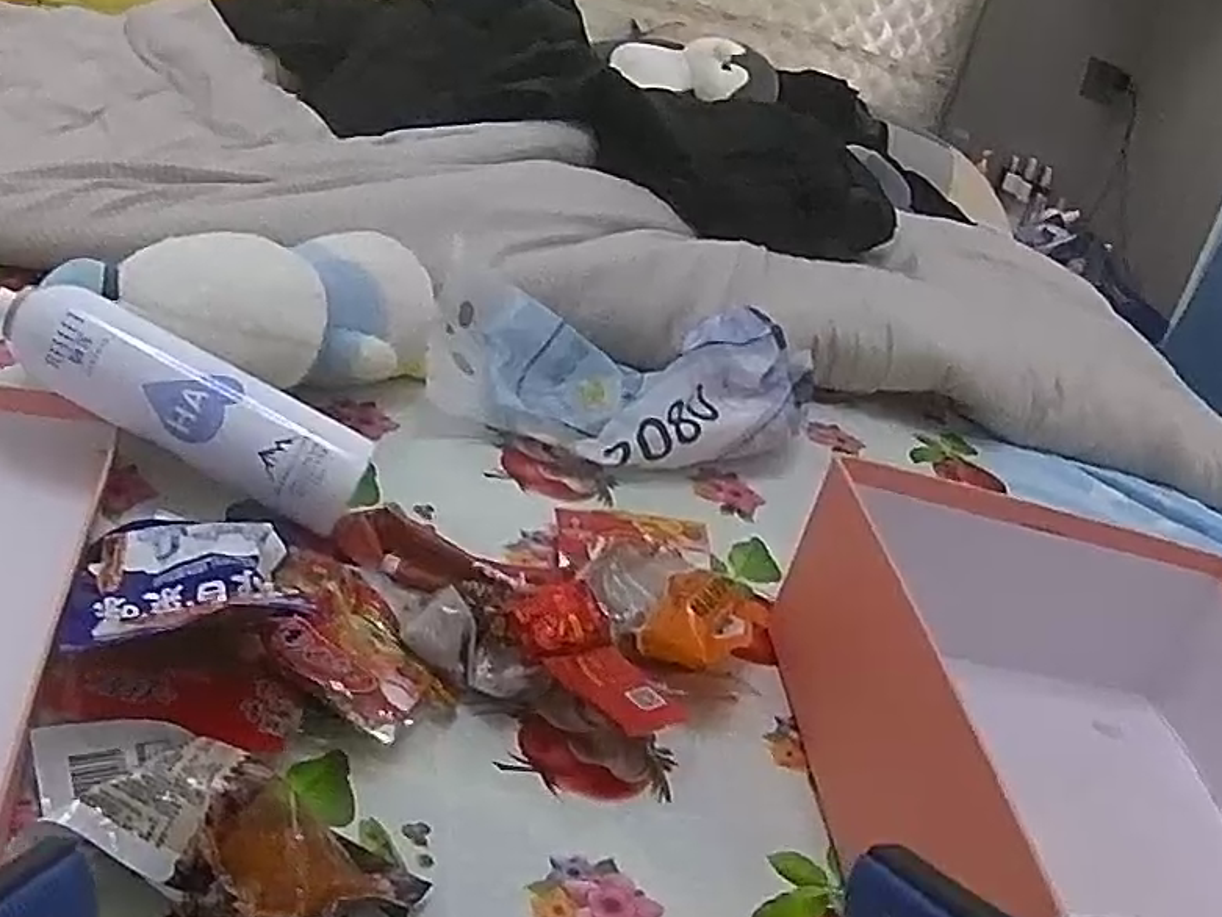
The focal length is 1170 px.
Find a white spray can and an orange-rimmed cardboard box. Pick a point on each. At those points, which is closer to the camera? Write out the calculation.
White spray can: at (97, 352), depth ≈ 60.1 cm
Orange-rimmed cardboard box: at (1063, 706), depth ≈ 68.4 cm
Comparison: 60.1 < 68.4
Answer: white spray can
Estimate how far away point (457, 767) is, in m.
0.533
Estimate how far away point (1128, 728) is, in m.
0.678
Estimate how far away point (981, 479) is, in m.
0.931
